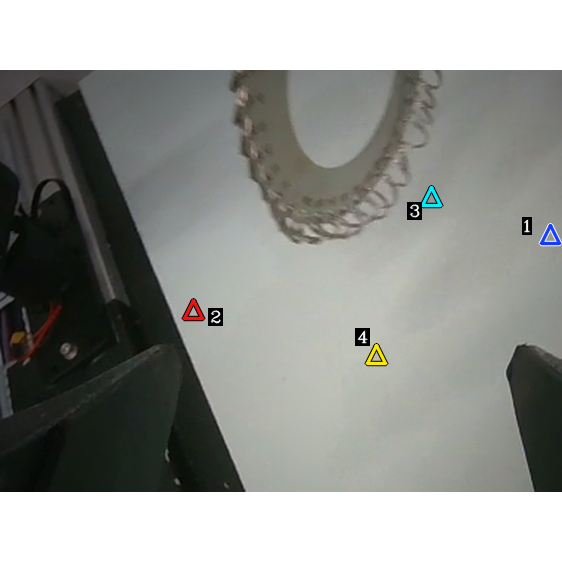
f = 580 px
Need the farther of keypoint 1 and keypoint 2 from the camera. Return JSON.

{"estimate": "keypoint 2"}

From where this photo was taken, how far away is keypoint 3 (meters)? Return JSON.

{"estimate_m": 0.411}

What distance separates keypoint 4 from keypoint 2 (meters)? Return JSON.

{"estimate_m": 0.161}

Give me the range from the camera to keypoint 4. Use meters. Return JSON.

{"estimate_m": 0.379}

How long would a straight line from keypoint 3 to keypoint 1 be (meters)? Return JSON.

{"estimate_m": 0.091}

